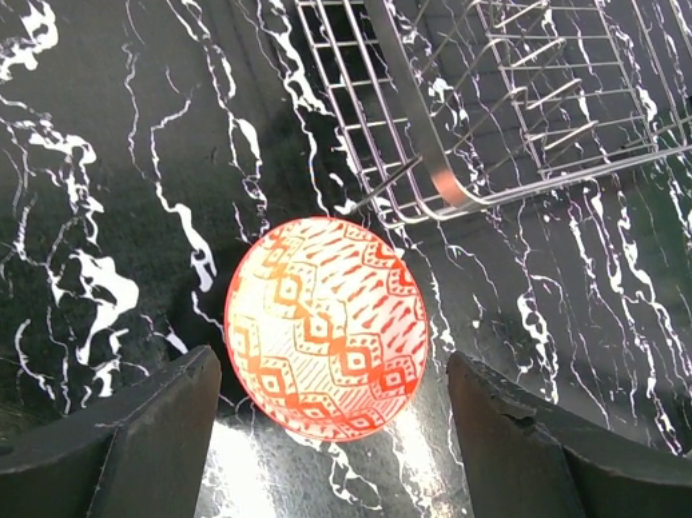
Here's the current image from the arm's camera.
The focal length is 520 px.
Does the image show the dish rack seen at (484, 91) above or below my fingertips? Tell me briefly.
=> The dish rack seen at (484, 91) appears above the fingertips in the image.
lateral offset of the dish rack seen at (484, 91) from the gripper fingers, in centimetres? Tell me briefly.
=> For the dish rack seen at (484, 91): 12.3 cm right.
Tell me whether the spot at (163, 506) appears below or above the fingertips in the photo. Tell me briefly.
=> The spot at (163, 506) appears below the fingertips in the photo.
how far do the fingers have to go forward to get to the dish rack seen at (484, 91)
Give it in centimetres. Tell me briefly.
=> About 34.7 cm, forward only.
